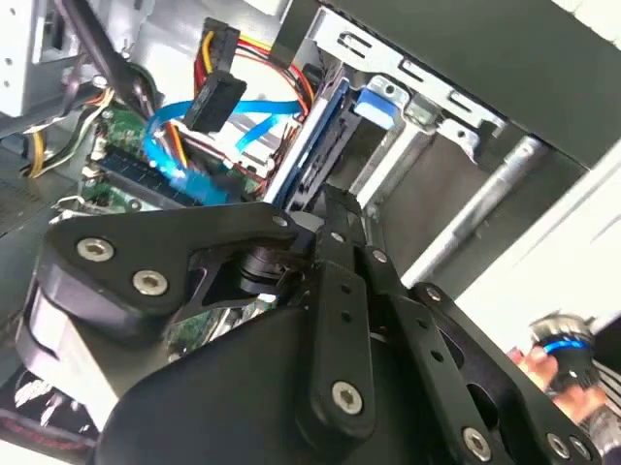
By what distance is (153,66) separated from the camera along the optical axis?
310 mm

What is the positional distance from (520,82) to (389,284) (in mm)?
86

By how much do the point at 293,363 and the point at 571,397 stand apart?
0.445m

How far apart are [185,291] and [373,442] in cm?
4.6

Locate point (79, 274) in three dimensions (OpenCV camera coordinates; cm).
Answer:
(-4.1, 0.8, 6.7)

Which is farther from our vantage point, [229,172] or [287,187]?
[229,172]

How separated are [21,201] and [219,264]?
302 millimetres

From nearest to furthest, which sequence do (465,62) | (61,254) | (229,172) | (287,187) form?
(61,254)
(465,62)
(287,187)
(229,172)

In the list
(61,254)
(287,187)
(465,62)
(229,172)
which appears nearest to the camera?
(61,254)

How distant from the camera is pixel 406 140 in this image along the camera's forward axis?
0.167 meters

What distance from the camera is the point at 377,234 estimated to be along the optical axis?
316mm

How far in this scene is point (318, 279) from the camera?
0.095 meters

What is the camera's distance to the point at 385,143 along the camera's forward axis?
17.1 cm

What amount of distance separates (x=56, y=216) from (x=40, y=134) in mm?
77

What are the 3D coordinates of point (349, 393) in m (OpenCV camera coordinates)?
(0.007, 0.029, 0.067)

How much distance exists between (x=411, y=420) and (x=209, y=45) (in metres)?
0.155

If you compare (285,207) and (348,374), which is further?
(285,207)

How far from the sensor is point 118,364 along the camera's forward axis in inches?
2.68

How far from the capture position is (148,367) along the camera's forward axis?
71mm

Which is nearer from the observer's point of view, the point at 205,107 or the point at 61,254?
the point at 61,254

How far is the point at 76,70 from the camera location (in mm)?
235

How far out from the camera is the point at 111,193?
1.162 ft

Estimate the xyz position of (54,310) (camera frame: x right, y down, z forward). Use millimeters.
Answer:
(-47, 15, 70)
